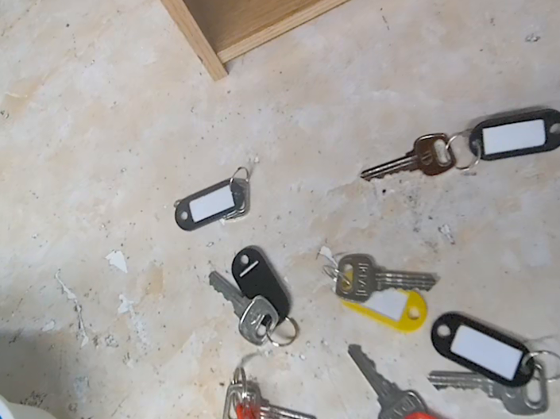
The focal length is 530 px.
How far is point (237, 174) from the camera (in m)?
0.352
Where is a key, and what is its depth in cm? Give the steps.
Position in the image: (362, 277)
Opposite edges: (335, 277), (437, 277)
Span in the image = 437 - 335 = 102 px
Actual span ≈ 5.3 cm
Distance from the camera = focal length * actual span / span in the image = 530 * 5.3 / 102 = 27.5 cm
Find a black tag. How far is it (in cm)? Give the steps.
Position in the image: (256, 277)
Opposite edges: (239, 251), (281, 320)
Span in the image = sqrt((281 - 239)^2 + (320 - 251)^2) = 81 px
Actual span ≈ 4.7 cm
Distance from the camera = focal length * actual span / span in the image = 530 * 4.7 / 81 = 30.8 cm
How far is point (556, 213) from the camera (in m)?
0.278
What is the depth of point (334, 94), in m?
0.346
